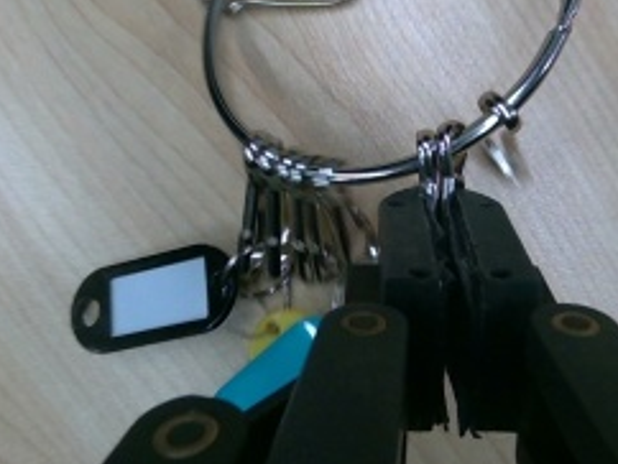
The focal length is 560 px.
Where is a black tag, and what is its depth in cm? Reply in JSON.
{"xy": [151, 299], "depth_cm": 13.5}
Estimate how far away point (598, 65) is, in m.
0.135
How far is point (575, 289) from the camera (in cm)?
13.8
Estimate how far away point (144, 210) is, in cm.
14.0
